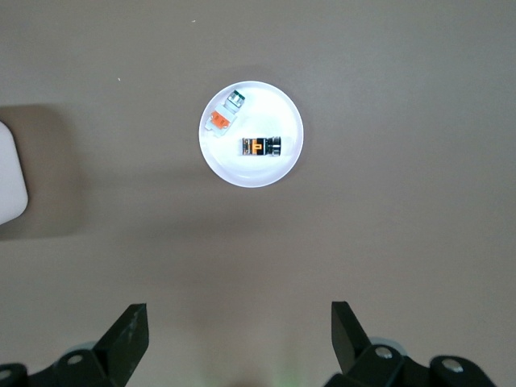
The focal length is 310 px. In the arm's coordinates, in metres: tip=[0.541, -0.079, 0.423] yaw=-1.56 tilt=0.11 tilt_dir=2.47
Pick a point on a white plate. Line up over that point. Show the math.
White plate: pixel (268, 114)
Going straight down, the gripper lands at: (267, 181)
Gap right in the picture: about 0.001 m
Gap up in the picture: about 0.118 m
Picture right, in the arm's axes = (cos(yaw), sin(yaw)) = (cos(-1.56), sin(-1.56)) = (0.011, -1.000)
Picture up, in the arm's axes = (-sin(yaw), cos(yaw)) = (1.000, 0.011)
Move = gap right * picture right + gap up * picture up = 0.001 * (0.011, -1.000) + 0.118 * (1.000, 0.011) = (0.118, 0.000) m
Goal = tip + move = (0.541, -0.079) + (0.118, 0.000) = (0.659, -0.079) m
Length of the move = sqrt(0.118^2 + 0.000^2) = 0.118 m
Lined up already (within 0.02 m)? 0.118 >= 0.02, so no
